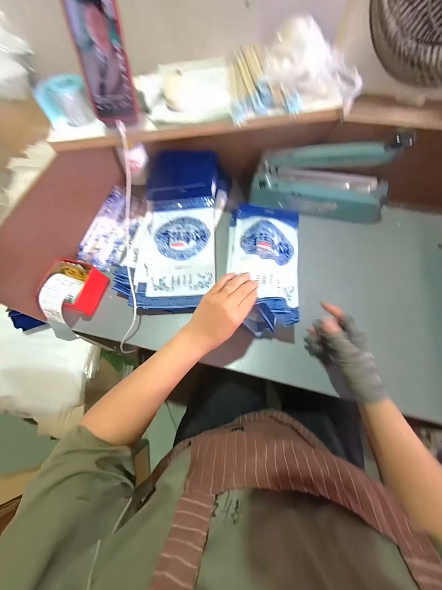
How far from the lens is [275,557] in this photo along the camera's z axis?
0.173 meters

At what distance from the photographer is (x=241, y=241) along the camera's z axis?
1.613 feet

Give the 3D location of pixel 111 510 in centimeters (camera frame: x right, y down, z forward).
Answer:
(-10.7, 21.0, 22.4)

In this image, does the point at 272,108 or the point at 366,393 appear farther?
the point at 272,108

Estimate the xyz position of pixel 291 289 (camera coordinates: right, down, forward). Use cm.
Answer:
(13.2, -1.1, 43.0)

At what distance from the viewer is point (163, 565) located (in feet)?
0.535

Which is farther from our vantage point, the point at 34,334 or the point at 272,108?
the point at 34,334

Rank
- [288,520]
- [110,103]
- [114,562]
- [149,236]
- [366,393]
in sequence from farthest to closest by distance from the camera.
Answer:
[149,236], [110,103], [366,393], [288,520], [114,562]

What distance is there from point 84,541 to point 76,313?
37.9 cm

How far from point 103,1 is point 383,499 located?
28.68 inches

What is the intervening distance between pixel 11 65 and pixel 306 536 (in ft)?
4.537

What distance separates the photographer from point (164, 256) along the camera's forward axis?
1.689ft

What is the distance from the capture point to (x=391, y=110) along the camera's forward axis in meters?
0.502

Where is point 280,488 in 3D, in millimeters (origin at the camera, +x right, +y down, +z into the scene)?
(57, 187, 222)

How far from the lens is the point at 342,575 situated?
0.168 m

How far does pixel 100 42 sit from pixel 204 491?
24.60 inches

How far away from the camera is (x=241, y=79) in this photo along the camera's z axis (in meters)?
0.470

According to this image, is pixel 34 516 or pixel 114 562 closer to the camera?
pixel 114 562

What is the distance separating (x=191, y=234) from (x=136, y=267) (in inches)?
5.71

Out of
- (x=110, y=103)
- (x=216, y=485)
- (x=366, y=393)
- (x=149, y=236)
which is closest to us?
(x=216, y=485)

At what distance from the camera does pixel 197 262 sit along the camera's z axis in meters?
0.506

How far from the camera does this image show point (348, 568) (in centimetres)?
17.3

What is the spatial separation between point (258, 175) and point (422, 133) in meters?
0.397
